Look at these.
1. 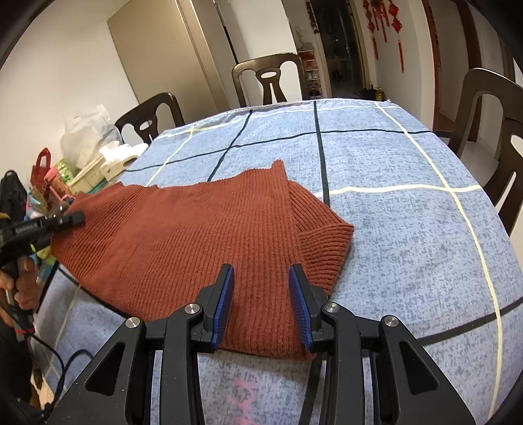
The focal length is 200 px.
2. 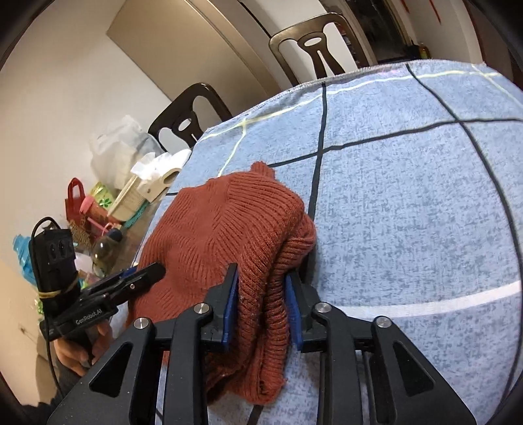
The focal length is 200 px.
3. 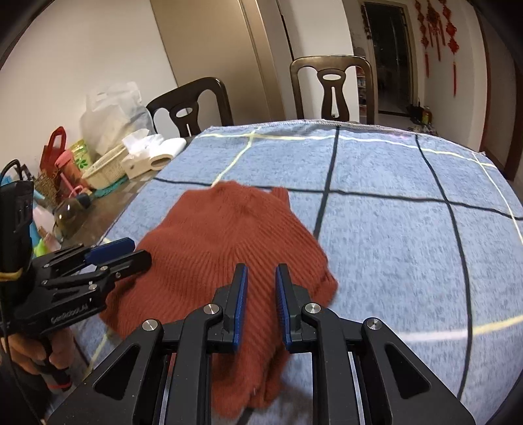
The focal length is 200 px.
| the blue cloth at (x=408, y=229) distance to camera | 16 centimetres |
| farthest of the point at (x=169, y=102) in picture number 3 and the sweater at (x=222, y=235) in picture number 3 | The point at (x=169, y=102) in picture number 3 |
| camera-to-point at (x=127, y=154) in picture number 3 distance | 44 centimetres |
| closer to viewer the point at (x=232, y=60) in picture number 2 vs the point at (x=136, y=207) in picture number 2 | The point at (x=136, y=207) in picture number 2 |
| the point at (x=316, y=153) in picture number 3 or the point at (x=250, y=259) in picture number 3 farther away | The point at (x=316, y=153) in picture number 3 |
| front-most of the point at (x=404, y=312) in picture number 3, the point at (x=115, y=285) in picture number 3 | The point at (x=404, y=312) in picture number 3 |
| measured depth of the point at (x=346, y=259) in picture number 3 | 16 centimetres |
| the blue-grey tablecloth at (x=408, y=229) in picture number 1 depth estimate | 14 centimetres |
